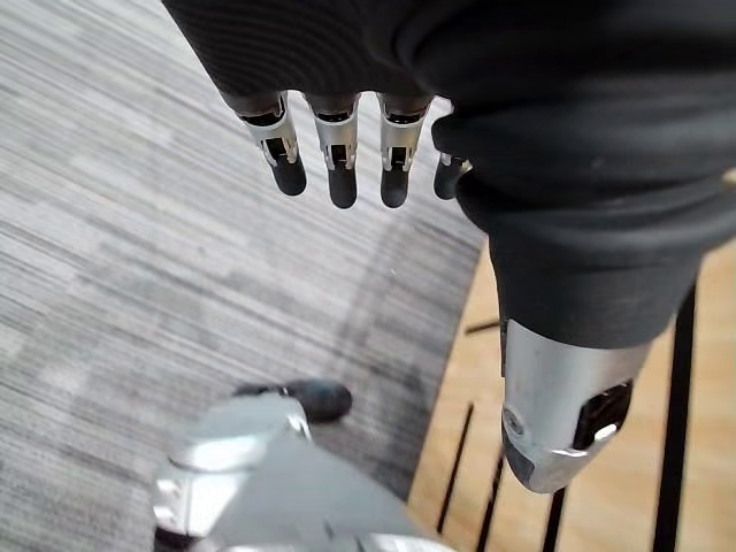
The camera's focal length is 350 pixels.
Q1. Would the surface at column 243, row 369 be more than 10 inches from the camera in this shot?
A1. Yes

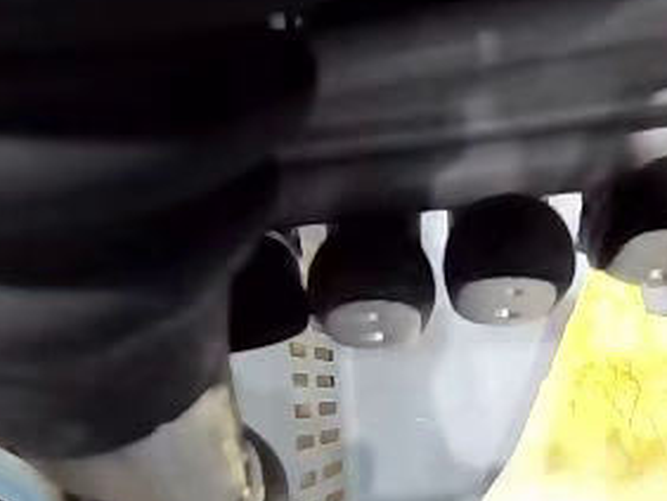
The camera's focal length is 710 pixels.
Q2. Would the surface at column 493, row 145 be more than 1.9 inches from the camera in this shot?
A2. Yes

